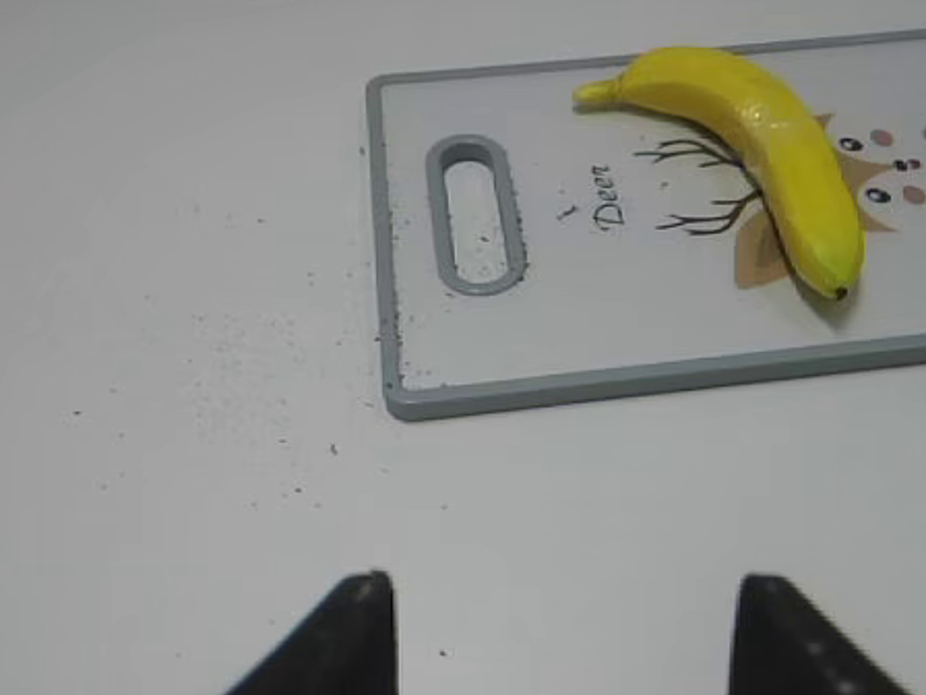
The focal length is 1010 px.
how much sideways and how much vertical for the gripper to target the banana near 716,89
Shift it 0.077m right and 0.033m up.
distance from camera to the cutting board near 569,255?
Somewhere near 0.463m.
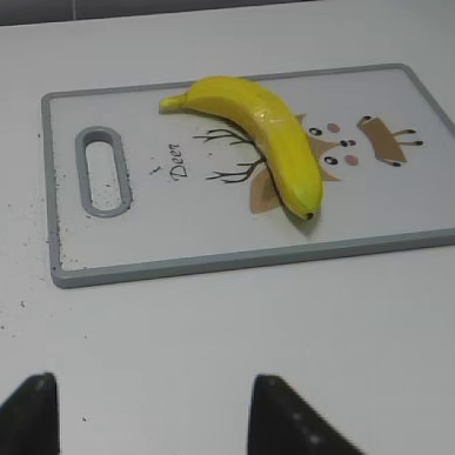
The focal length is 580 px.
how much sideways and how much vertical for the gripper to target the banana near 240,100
Shift it 0.077m right and 0.032m up.
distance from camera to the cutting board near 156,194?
Somewhere near 0.464m.
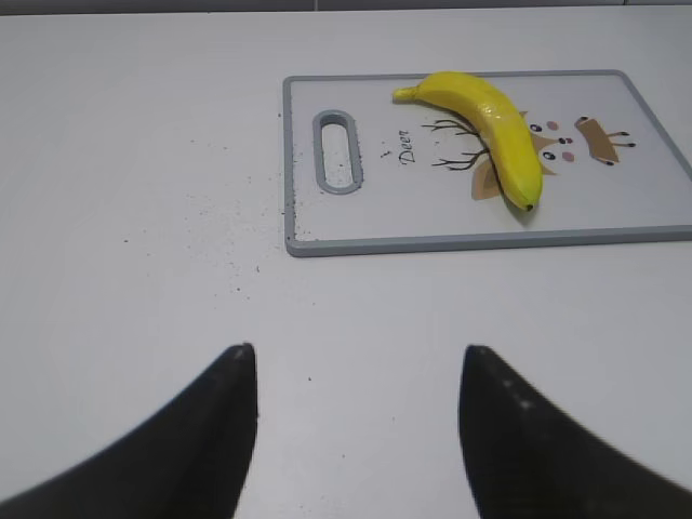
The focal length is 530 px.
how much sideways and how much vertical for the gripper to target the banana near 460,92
Shift it 0.097m right and 0.032m up.
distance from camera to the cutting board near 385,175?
Somewhere near 0.462m.
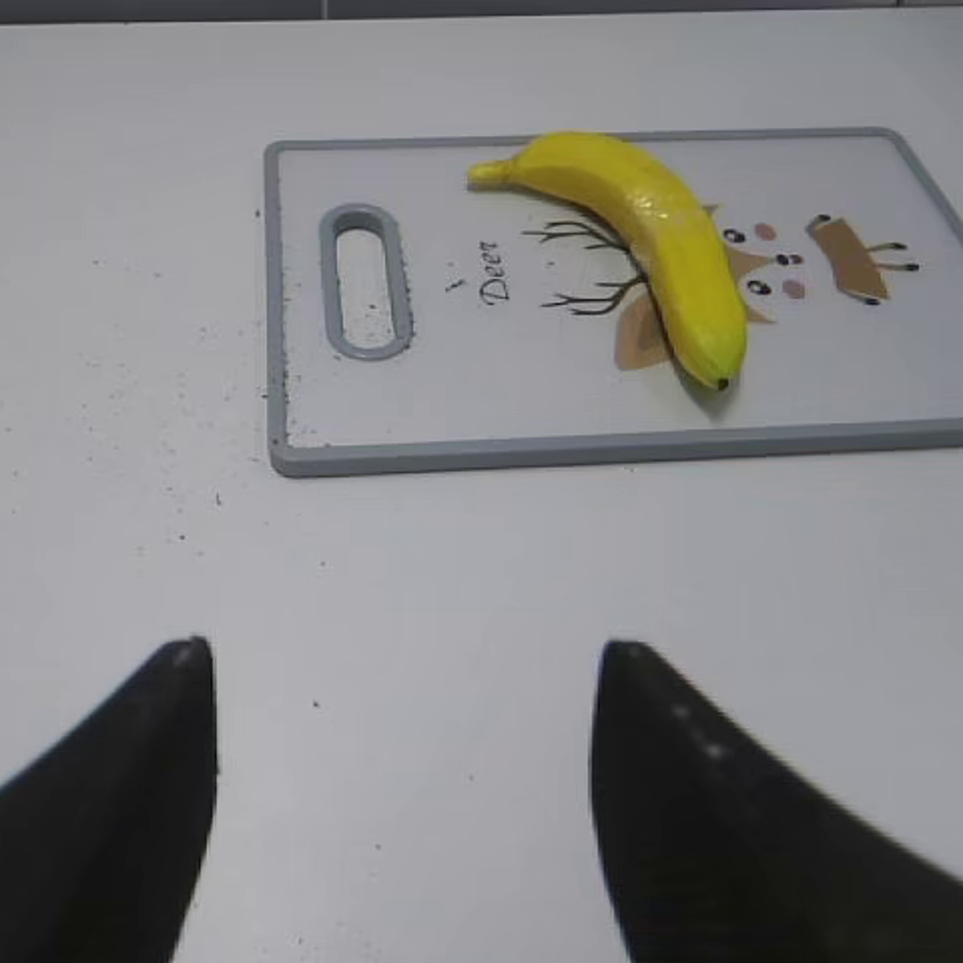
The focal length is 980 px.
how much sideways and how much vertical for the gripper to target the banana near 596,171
Shift it 0.099m right and 0.032m up.
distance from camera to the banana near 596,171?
Somewhere near 0.488m.
